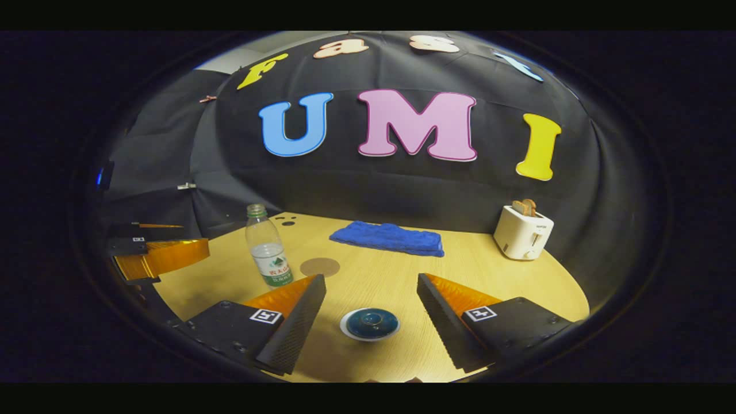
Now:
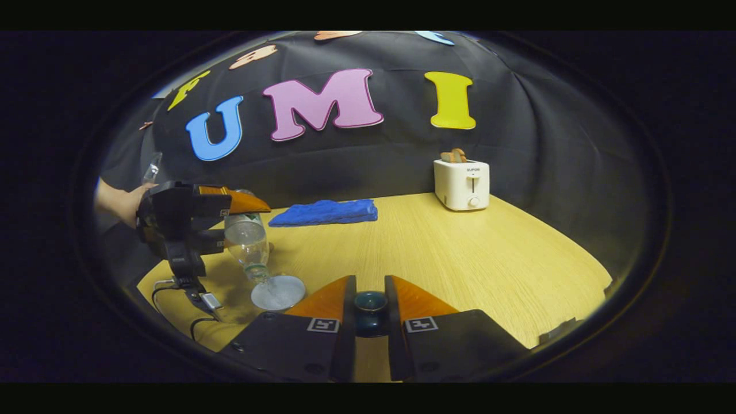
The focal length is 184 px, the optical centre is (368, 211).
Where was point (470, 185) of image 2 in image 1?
[532, 239]
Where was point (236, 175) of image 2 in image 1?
[303, 177]
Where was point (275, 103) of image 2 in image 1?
[371, 112]
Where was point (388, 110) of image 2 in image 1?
[481, 148]
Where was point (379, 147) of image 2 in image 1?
[461, 184]
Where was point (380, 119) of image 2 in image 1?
[473, 157]
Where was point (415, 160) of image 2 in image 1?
[487, 202]
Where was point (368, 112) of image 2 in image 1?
[464, 147]
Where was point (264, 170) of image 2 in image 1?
[338, 178]
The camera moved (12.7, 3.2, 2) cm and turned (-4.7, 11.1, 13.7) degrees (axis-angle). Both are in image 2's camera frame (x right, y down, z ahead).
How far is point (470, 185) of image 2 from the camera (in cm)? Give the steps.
In image 1: (532, 239)
Lens distortion: too large to triangulate
Depth ~ 42.3 cm
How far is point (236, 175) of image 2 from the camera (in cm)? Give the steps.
In image 1: (303, 177)
Lens distortion: too large to triangulate
Depth ~ 62.4 cm
